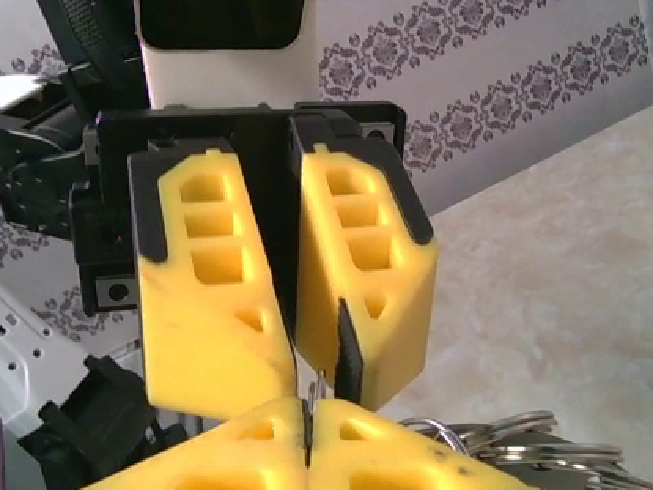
Q: Quick one: depth of point (103, 293)? Use centimeters.
A: 18.7
Q: Checking: how far is point (8, 238) from my camera right now? Use centimeters.
A: 71.6
Q: What distance is there between point (523, 402) and point (137, 237)? Use centimeters.
A: 41.8
Q: Which is nearer to the camera, would you say: point (79, 245) or point (137, 237)?
A: point (137, 237)
Q: Identify whichever of point (189, 40) and point (337, 282) lies farther from the camera.
A: point (189, 40)
Q: Distance of point (523, 402) from the lens? Use centimeters.
A: 48.2
Q: Can you estimate how far point (103, 293) is from point (189, 40)? Use centimeters.
A: 8.1
